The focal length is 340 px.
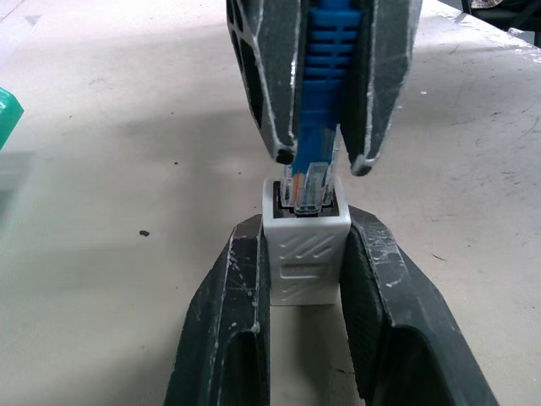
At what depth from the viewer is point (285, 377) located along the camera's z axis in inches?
3.29

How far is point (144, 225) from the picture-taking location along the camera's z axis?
0.120 metres

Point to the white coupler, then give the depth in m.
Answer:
(305,249), 0.083 m

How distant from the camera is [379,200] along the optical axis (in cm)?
12.3

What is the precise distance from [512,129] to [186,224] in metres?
0.149

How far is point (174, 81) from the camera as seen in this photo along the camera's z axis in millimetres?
201

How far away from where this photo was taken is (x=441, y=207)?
0.118 meters

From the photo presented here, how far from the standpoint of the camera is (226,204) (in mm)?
125

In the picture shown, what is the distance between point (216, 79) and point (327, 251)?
153mm

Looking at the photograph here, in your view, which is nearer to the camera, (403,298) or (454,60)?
(403,298)

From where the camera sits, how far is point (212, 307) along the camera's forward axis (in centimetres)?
6.4

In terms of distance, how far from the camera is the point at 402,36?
6.0cm

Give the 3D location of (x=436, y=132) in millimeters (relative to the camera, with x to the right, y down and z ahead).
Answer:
(75, -33, 151)

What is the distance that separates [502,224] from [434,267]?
32mm

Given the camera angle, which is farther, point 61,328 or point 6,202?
point 6,202

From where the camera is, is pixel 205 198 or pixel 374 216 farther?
pixel 205 198

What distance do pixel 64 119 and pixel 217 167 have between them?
99 mm

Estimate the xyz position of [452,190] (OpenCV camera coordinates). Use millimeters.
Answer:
(68, -5, 124)
